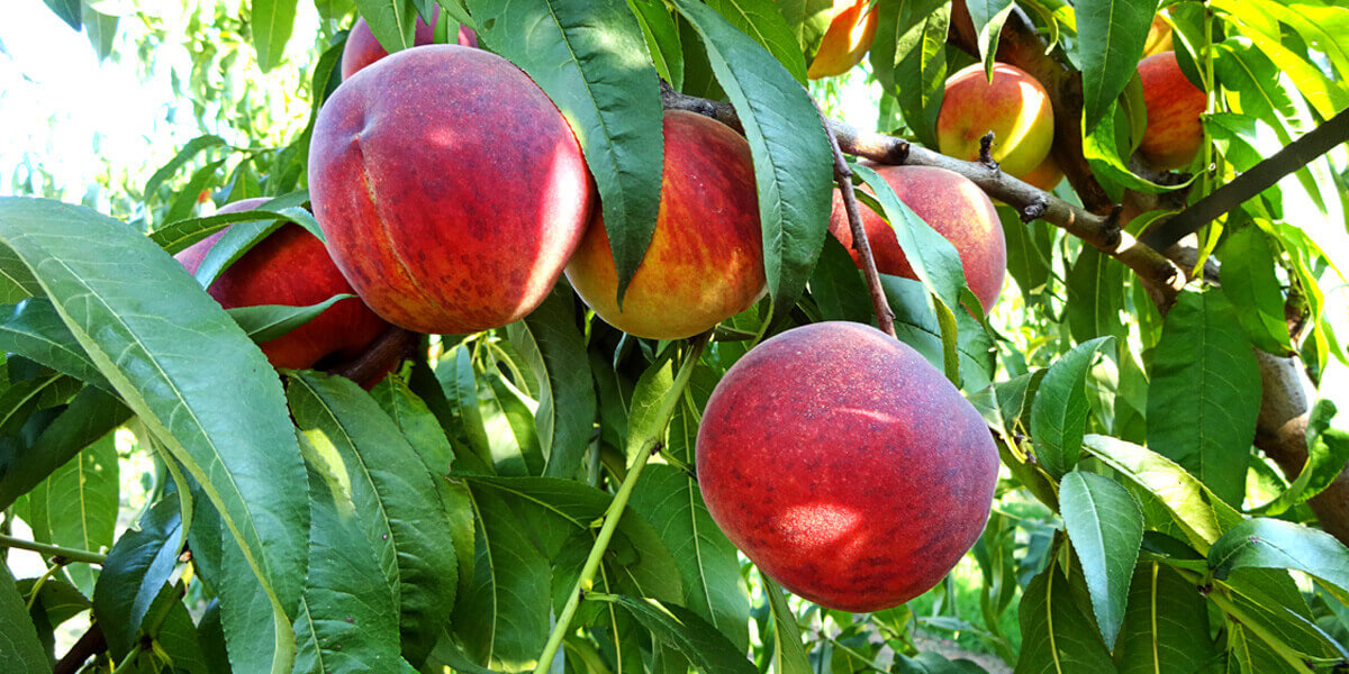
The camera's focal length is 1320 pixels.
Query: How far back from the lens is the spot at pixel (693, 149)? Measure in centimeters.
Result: Around 34.0 centimeters.
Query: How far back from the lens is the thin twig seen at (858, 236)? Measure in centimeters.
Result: Around 33.3 centimeters.
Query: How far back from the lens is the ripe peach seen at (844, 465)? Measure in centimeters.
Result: Around 30.5 centimeters.
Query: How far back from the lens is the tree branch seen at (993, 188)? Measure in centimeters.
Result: Around 47.2 centimeters.
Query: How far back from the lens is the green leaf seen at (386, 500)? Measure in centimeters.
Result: Around 34.2 centimeters.
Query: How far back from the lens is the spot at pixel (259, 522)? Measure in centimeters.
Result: Around 24.4 centimeters.
